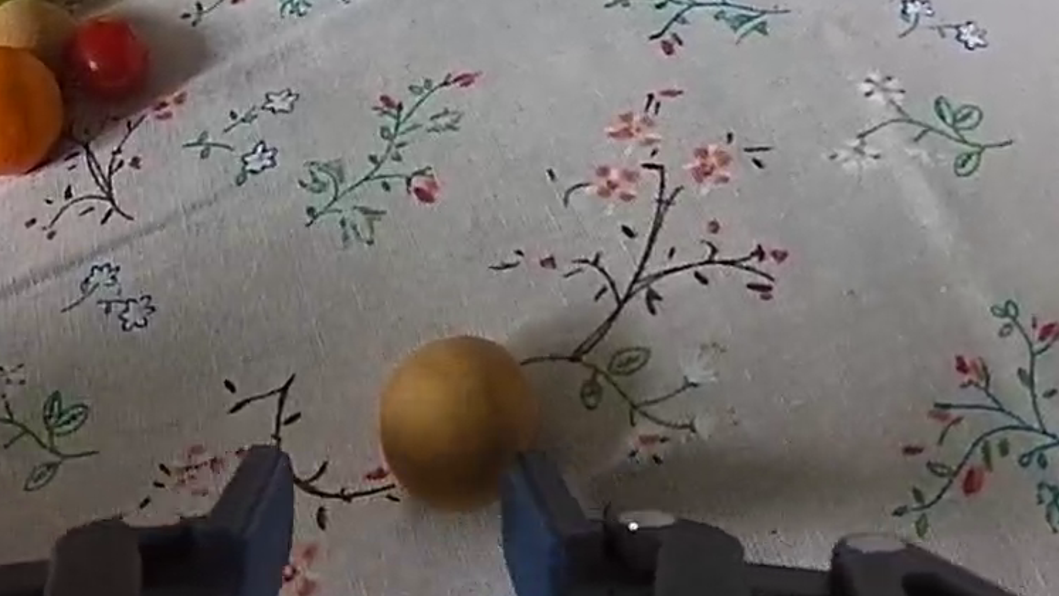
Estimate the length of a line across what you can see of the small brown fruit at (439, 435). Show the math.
Physical size ≈ 3.0 cm
Edges: (400, 487), (507, 349)
Size in the image = √((507 - 400)² + (487 - 349)²) = 175 px
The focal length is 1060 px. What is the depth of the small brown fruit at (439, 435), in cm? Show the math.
Depth = focal length × physical size / size in the image = 1060 × 3.0 / 175 = 18.2 cm
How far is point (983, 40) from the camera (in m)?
0.223
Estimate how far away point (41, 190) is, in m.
0.256
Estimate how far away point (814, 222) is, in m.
0.203
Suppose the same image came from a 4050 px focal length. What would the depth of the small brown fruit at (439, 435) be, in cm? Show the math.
Depth = focal length × physical size / size in the image = 4050 × 3.0 / 175 = 69.4 cm
